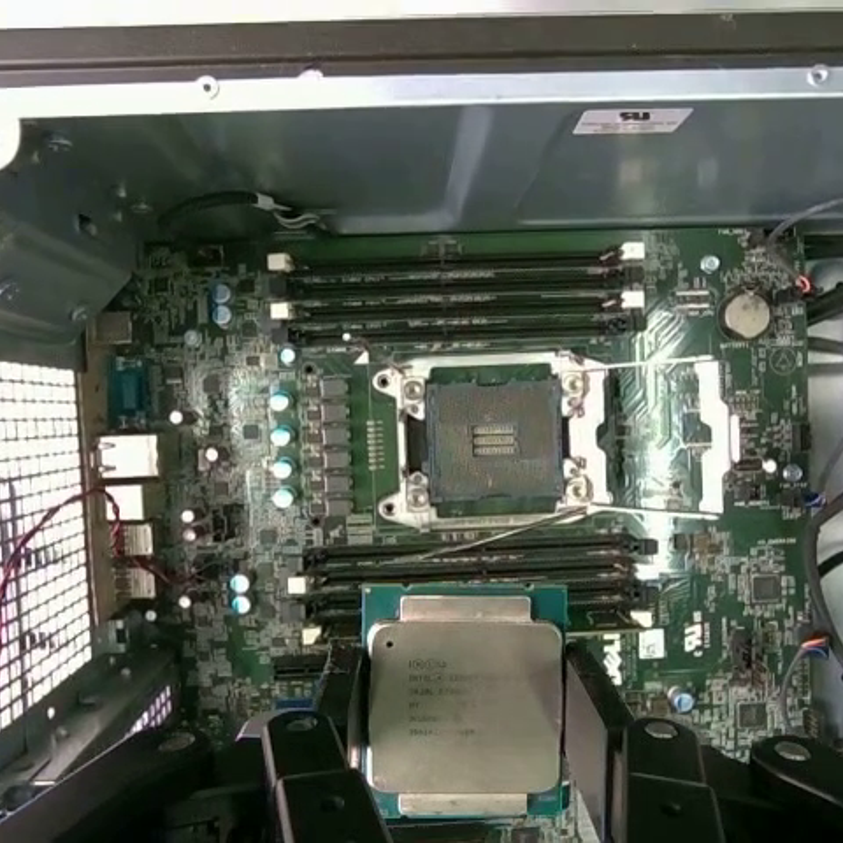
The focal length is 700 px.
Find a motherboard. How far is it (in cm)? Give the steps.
Pixel: (536, 408)
Opposite edges: (122, 493), (808, 493)
Span in pixels = 808 - 122 = 686 px
True span ≈ 29.1 cm
Depth = focal length · true span / span in pixels = 700 · 29.1 / 686 = 29.7 cm
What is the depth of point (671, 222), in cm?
30.4
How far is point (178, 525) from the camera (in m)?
0.304
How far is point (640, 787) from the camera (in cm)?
8.9
